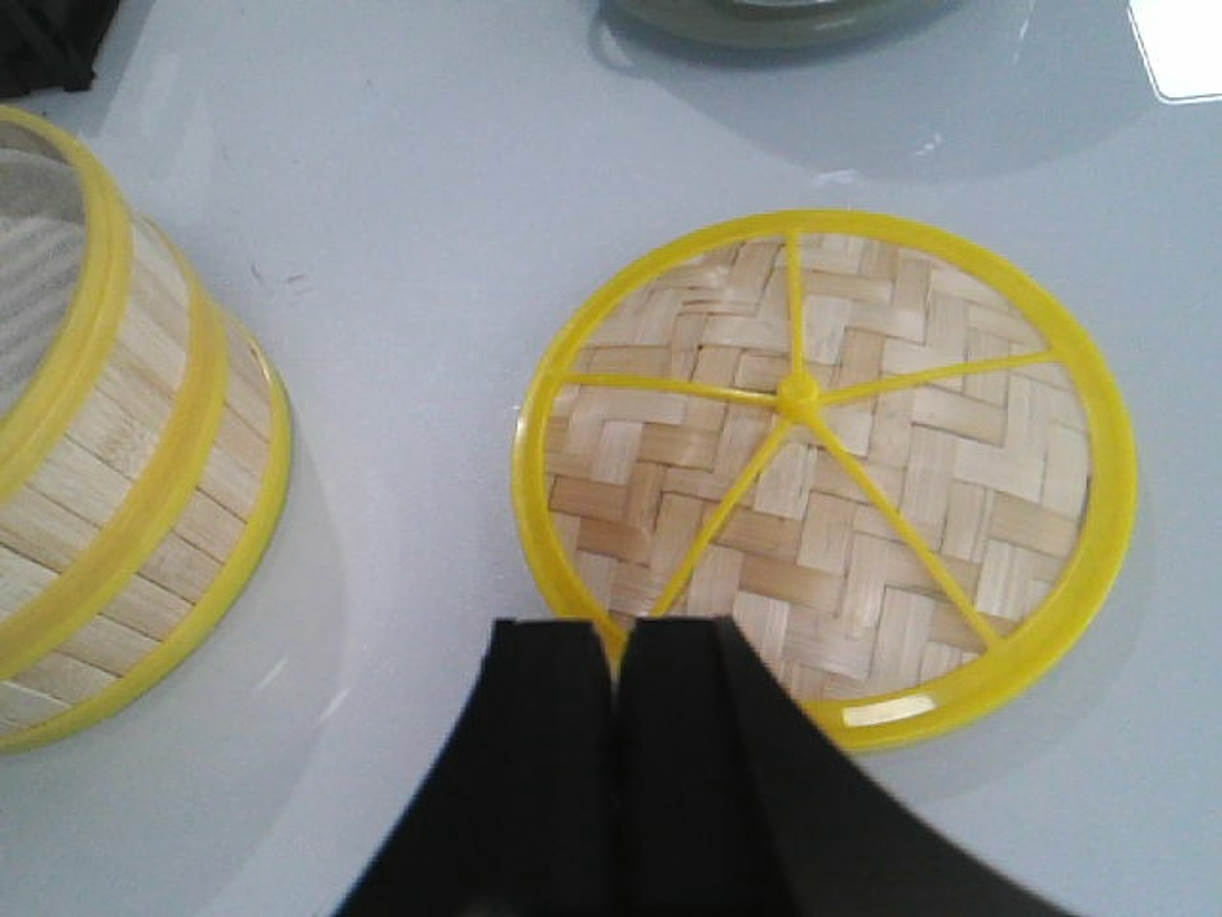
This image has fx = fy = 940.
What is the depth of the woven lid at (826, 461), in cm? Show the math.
Real span ≈ 21.7 cm
Opposite edges: (551, 351), (1113, 576)
Span in the image = √((1113 − 551)² + (576 − 351)²) = 605 px
Depth = focal length × real span / span in the image = 940 × 21.7 / 605 = 33.7 cm
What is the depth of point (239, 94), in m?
0.54
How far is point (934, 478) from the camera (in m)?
0.32
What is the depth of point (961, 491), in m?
0.31
